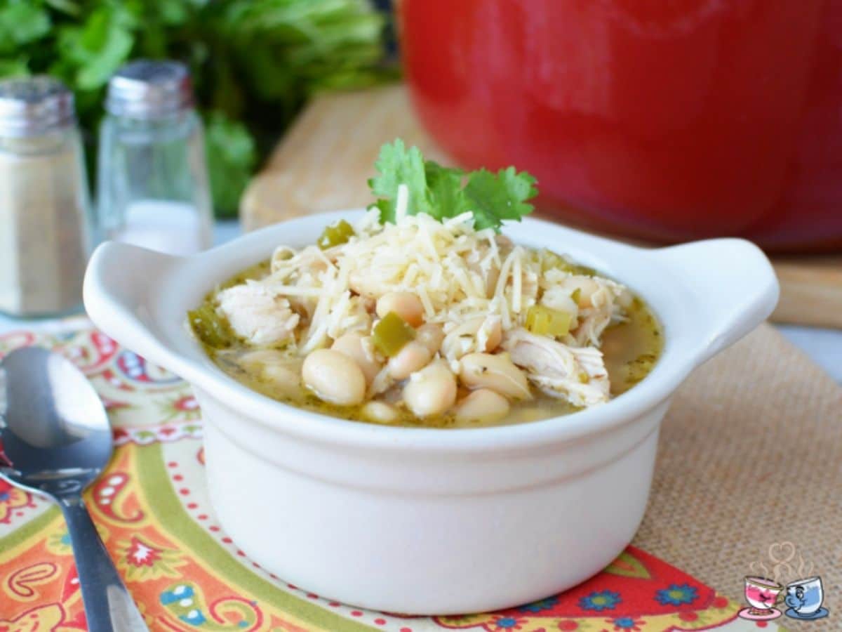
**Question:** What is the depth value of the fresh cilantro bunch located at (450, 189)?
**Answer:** roughly 0.472 m

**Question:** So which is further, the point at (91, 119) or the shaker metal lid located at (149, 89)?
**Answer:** the point at (91, 119)

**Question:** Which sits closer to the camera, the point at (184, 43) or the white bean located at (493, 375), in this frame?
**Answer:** the white bean located at (493, 375)

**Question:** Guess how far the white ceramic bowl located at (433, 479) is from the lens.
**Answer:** roughly 0.410 m

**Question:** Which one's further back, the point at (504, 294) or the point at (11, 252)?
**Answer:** the point at (11, 252)

